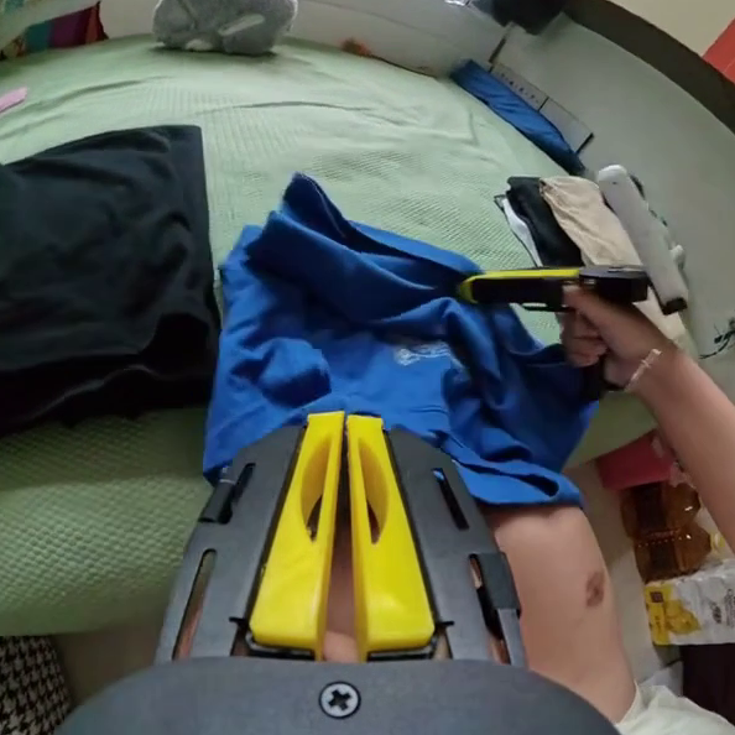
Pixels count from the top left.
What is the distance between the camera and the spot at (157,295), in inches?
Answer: Somewhere near 11.5 inches.
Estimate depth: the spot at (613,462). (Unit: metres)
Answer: Around 1.300 metres.
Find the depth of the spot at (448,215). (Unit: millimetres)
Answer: I'd estimate 648 millimetres.
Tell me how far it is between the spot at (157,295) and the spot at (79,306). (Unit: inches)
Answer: It's about 3.0 inches.
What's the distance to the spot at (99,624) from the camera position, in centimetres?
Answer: Somewhere near 22.3 centimetres.
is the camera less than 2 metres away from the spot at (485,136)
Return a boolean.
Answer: true
